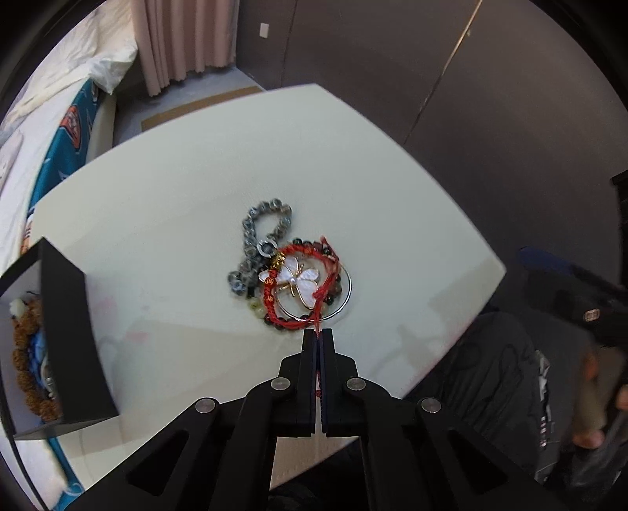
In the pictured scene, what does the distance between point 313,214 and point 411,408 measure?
0.501ft

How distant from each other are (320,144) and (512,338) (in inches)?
14.87

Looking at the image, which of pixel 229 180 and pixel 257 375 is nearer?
pixel 257 375

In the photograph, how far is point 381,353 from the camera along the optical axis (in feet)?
0.49

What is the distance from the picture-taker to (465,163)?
470mm

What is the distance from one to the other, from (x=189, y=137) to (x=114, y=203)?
0.343ft

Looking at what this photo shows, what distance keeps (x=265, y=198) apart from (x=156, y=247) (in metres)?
0.09

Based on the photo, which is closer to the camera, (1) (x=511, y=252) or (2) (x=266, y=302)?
(2) (x=266, y=302)

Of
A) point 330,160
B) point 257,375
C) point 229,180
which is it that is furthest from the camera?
point 330,160

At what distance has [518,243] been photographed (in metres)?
0.43

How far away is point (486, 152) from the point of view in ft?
1.33

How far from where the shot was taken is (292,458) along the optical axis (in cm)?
11.1

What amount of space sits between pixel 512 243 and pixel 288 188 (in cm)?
56.8

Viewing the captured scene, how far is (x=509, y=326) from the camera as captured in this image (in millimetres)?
285

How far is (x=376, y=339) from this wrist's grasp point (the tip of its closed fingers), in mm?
47

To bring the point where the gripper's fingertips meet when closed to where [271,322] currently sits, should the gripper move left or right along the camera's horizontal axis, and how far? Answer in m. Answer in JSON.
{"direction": "left", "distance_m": 0.027}

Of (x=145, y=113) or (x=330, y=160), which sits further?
(x=145, y=113)

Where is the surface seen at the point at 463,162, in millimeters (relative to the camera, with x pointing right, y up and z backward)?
(369, 275, -475)

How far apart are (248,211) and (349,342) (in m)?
0.12

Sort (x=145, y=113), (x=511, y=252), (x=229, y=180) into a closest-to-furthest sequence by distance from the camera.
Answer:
(x=229, y=180), (x=511, y=252), (x=145, y=113)

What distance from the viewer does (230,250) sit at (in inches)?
6.36

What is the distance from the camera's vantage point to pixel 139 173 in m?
0.17

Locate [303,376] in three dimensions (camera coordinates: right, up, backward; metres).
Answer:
(-0.005, -0.039, -0.086)

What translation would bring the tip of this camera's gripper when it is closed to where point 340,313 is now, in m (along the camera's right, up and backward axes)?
(0.017, 0.009, -0.025)

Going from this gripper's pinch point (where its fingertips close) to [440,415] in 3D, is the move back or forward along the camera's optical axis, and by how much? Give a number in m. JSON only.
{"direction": "back", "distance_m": 0.072}

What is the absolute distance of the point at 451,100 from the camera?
0.40 m

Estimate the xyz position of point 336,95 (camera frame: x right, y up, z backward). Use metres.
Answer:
(0.077, 0.640, -0.699)
